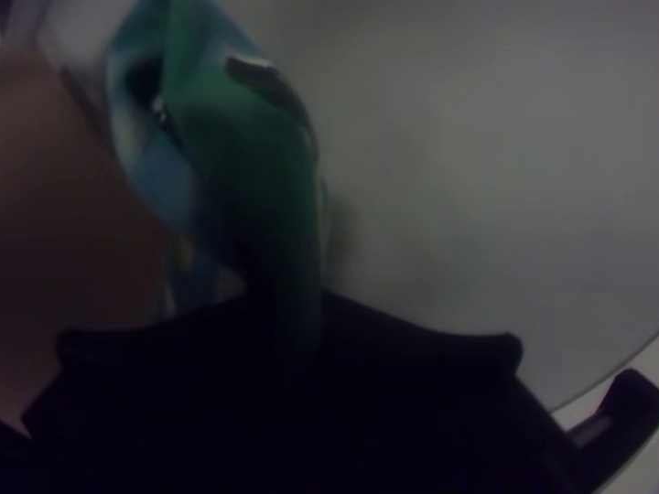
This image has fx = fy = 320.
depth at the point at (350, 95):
0.43 metres
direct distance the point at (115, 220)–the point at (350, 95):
0.40 metres
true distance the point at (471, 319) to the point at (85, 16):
1.14 metres
